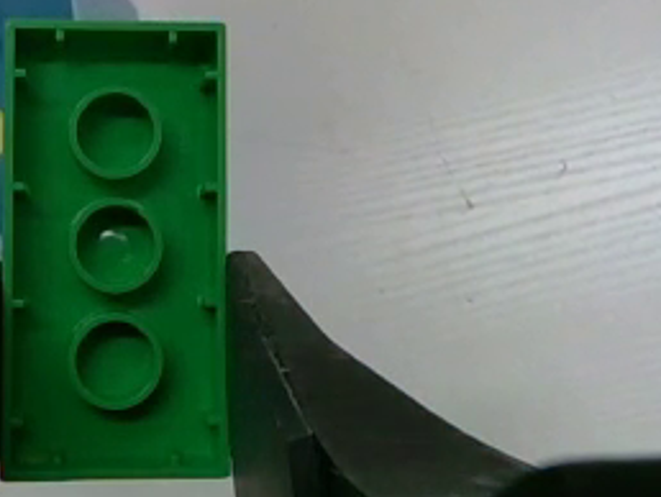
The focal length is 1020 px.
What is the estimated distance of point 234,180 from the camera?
17.01 inches

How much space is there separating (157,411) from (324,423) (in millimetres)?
56

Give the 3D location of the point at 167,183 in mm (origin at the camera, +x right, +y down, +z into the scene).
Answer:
(-23, -9, 141)

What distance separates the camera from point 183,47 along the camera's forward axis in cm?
14.2

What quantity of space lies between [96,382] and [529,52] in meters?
0.312

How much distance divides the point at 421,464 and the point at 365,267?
1.112ft

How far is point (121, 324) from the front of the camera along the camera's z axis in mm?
138

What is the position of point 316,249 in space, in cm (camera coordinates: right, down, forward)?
(-0.7, 0.0, 42.1)

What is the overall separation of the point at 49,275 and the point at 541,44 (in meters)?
0.313

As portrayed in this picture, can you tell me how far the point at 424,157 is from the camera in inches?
16.41

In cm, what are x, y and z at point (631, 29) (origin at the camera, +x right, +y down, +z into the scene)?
(11.4, -8.5, 40.6)

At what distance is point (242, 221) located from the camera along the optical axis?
0.429m

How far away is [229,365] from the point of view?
0.132 meters

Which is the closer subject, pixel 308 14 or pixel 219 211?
pixel 219 211

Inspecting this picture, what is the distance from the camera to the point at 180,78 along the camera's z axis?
14.3cm

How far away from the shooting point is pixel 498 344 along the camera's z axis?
402 millimetres

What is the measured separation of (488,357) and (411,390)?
32mm

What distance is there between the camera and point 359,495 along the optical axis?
0.067 meters

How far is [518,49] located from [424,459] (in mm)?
354
